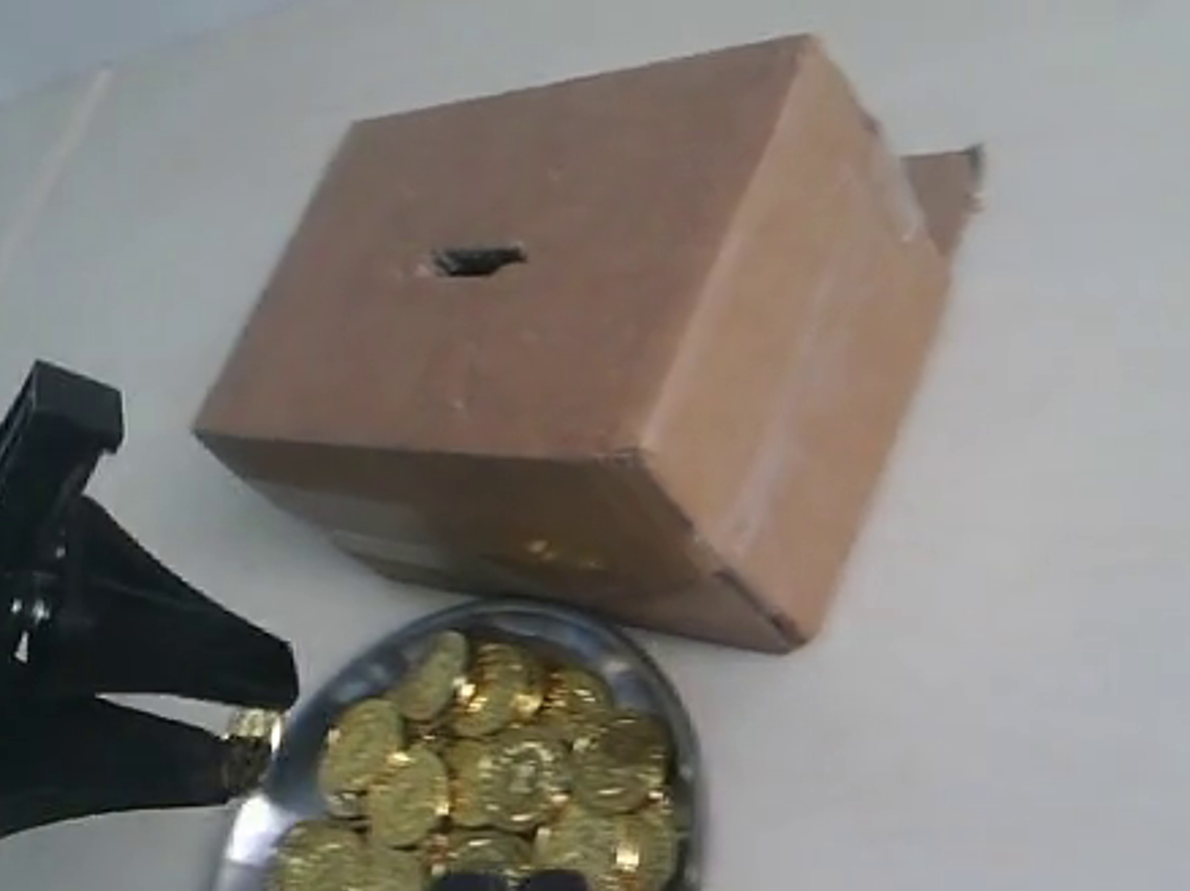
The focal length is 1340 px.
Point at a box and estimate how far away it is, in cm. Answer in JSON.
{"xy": [582, 346], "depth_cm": 35.2}
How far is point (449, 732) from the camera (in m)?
0.453
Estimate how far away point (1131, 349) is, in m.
0.382
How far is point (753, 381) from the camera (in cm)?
35.1
